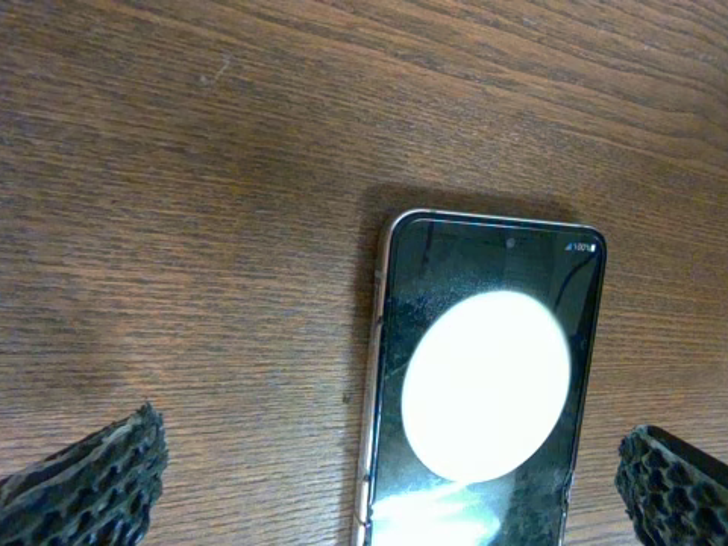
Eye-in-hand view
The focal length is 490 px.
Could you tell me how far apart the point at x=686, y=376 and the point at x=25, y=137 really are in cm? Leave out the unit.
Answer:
21.2
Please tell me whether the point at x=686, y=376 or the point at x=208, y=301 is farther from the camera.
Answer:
point at x=686, y=376
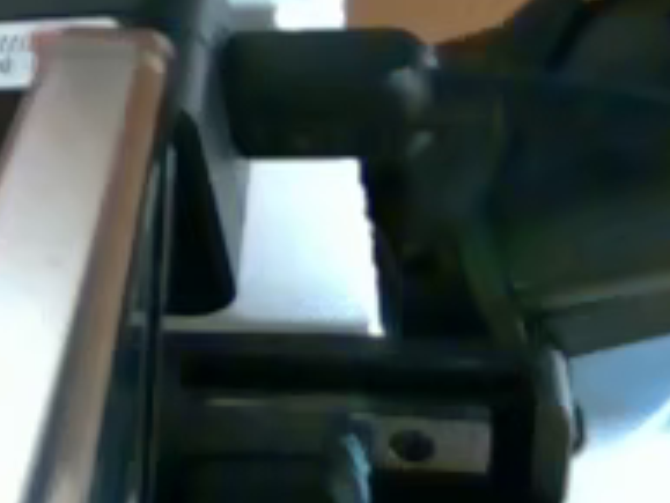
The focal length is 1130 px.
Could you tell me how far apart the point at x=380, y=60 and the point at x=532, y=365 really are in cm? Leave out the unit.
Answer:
5.1
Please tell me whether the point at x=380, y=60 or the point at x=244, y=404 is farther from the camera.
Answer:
point at x=244, y=404
